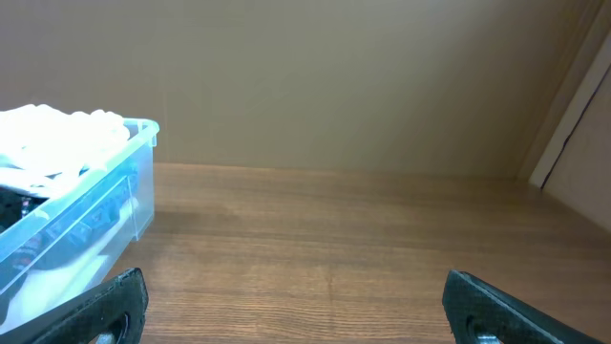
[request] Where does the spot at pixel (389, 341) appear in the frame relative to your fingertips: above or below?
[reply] Below.
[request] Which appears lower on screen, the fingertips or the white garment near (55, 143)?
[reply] The fingertips.
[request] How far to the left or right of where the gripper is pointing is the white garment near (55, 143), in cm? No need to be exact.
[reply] left: 26
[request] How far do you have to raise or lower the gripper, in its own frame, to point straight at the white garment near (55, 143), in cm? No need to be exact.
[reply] down: 4
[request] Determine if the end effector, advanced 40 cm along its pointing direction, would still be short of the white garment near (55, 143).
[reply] No.
